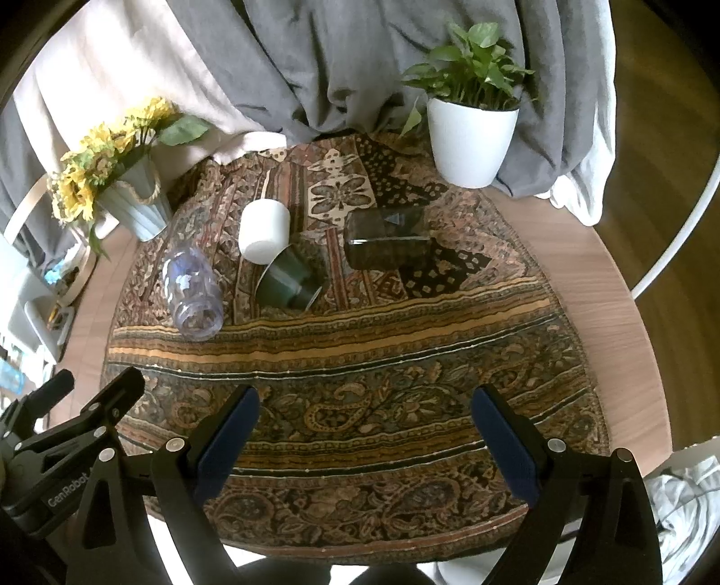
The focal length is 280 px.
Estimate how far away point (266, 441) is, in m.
0.235
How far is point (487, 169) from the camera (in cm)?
37.0
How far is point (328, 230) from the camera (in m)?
0.374
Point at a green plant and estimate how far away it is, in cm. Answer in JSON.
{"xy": [463, 82], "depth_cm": 26.9}
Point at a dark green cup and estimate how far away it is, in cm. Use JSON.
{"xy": [288, 283], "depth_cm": 27.7}
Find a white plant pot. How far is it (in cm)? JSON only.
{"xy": [471, 139], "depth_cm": 31.7}
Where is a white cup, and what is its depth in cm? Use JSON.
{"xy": [263, 236], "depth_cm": 30.9}
